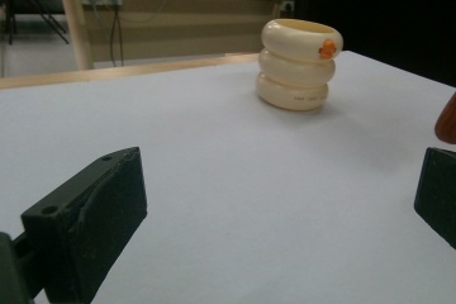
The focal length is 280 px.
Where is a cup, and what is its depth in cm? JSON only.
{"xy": [303, 43], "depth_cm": 31.6}
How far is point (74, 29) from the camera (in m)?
1.441
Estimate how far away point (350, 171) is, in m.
0.273
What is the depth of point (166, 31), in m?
1.534
